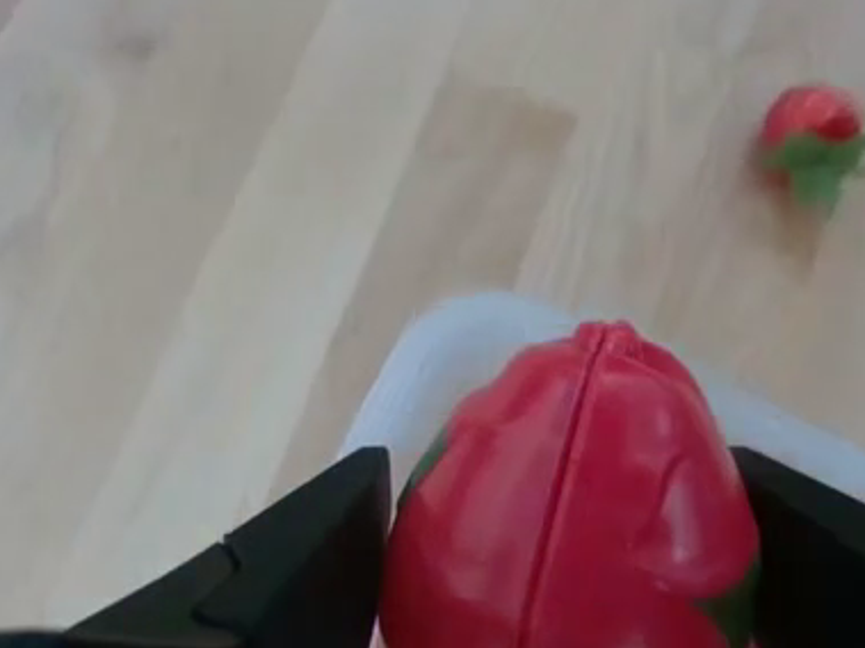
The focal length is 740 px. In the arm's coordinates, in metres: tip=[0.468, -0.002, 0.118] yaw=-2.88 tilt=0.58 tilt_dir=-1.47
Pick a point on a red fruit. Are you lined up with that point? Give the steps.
Red fruit: at (569, 544)
Spot straight below the gripper: (562, 487)
Offset right in the picture ≈ -0.005 m
Offset up in the picture ≈ -0.007 m
Picture right, in the arm's axes = (cos(yaw), sin(yaw)) = (cos(-2.88), sin(-2.88)) = (-0.966, -0.259)
Picture up, in the arm's axes = (-sin(yaw), cos(yaw)) = (0.259, -0.966)
Move = offset right × picture right + offset up × picture up = -0.005 × (-0.966, -0.259) + (-0.007) × (0.259, -0.966) = (0.003, 0.008) m
Goal = tip + move = (0.468, -0.002) + (0.003, 0.008) = (0.471, 0.006) m
Length of the move = √(0.003² + 0.008²) = 0.009 m
Lined up (within 0.02 m)? 0.009 < 0.02, so yes
